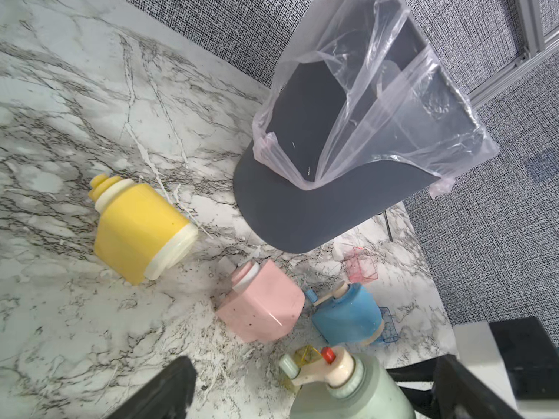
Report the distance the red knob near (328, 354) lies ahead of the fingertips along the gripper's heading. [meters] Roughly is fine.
0.07 m
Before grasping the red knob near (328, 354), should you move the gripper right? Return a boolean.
True
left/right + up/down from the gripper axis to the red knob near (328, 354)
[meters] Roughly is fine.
Right by 0.01 m; down by 0.08 m
